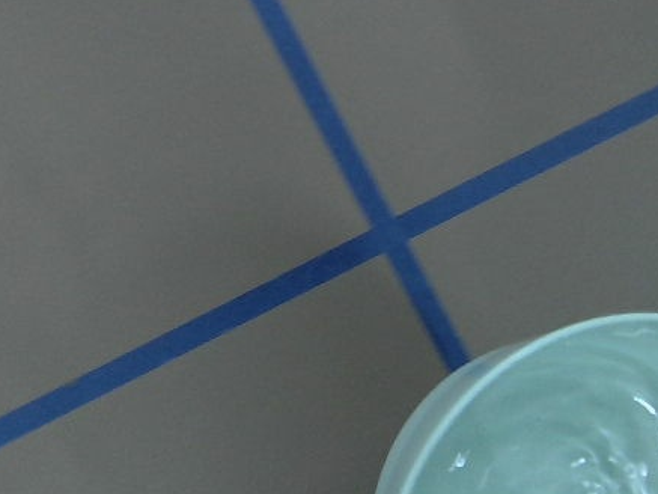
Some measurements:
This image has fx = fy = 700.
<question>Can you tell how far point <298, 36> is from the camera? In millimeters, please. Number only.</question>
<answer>261</answer>
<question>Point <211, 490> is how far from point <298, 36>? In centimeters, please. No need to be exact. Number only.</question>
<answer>18</answer>
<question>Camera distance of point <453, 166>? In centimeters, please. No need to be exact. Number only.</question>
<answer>27</answer>
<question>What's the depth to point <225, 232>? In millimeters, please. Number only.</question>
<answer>265</answer>
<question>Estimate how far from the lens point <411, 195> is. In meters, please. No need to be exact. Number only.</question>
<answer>0.27</answer>
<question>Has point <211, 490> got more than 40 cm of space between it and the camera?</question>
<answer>no</answer>
